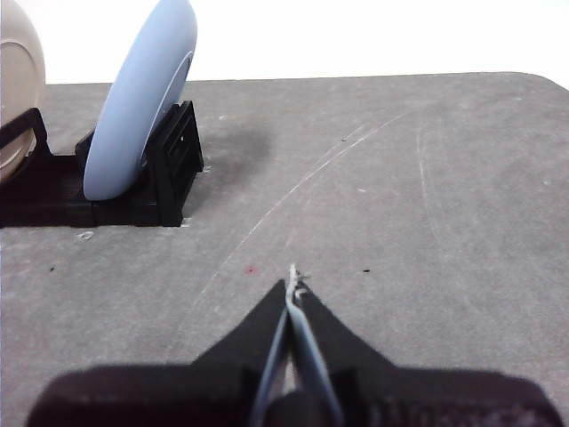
distance from the surface at (358,147) to the surface at (71,134)? -> roughly 38.7 centimeters
Tell me: the surface at (358,147) or the surface at (96,99), which is nearer the camera? -> the surface at (358,147)
Find the distance between the surface at (150,112) and the surface at (218,34). -> roughly 47.7 centimeters
Is the surface at (150,112) less than 38 centimeters away from where the picture was taken? -> yes
How far does the surface at (218,34) lie from the point of view of this shot? -> roughly 70.6 centimeters
Report the depth value at the surface at (418,266). -> roughly 31.1 centimeters
